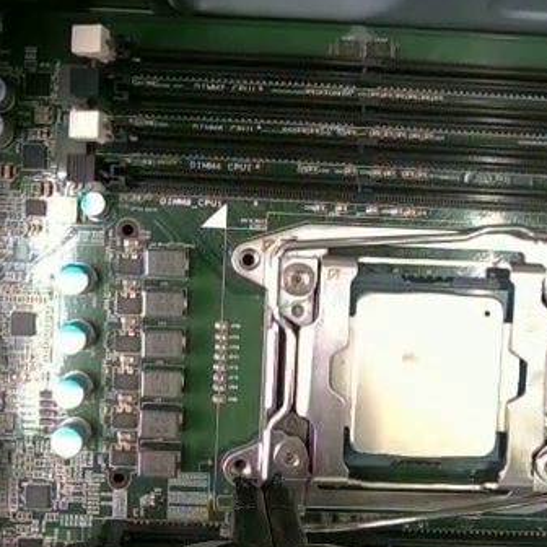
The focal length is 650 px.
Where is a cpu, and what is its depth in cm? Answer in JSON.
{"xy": [428, 371], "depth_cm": 16.7}
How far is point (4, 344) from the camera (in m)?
0.173
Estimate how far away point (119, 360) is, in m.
0.173
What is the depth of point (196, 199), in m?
0.172
